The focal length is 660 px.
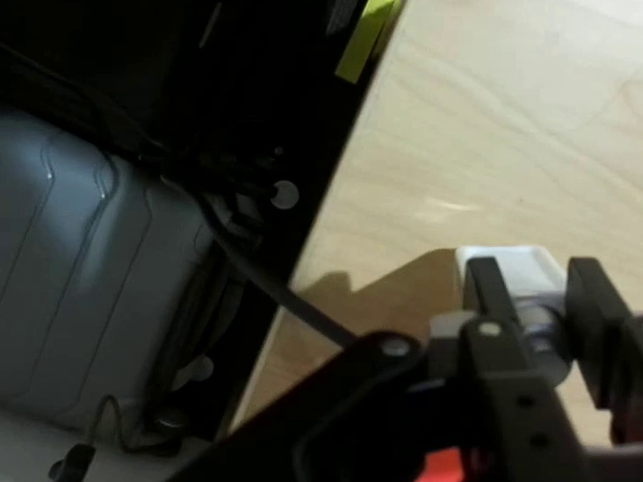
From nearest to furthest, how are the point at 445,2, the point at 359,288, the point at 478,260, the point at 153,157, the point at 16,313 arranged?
the point at 478,260, the point at 445,2, the point at 359,288, the point at 153,157, the point at 16,313

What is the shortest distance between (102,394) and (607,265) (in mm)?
741

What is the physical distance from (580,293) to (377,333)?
0.185ft

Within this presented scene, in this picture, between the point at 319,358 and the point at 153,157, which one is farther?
the point at 153,157

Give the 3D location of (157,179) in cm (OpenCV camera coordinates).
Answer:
(-18.9, -7.2, 81.6)

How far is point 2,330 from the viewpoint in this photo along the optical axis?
0.838 meters

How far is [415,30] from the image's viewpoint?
0.220m

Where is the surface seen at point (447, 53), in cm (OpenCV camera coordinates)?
(4.3, -6.4, 22.1)

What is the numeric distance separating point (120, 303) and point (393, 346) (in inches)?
29.82

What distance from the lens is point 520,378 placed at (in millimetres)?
100

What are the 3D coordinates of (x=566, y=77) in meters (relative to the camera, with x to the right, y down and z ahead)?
(0.086, -0.058, 0.222)

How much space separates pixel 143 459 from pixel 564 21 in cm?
85.4

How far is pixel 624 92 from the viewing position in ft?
0.729

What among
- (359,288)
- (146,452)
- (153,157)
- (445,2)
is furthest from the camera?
(146,452)

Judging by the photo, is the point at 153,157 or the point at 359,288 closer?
the point at 359,288

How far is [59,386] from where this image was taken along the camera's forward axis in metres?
0.853

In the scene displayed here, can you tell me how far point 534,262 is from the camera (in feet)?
0.626

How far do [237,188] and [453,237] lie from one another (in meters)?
0.639

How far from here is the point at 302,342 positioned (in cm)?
24.6

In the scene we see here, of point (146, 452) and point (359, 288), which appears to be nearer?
point (359, 288)

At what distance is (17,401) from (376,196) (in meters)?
0.763

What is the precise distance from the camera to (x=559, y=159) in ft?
0.749

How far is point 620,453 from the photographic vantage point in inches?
3.57
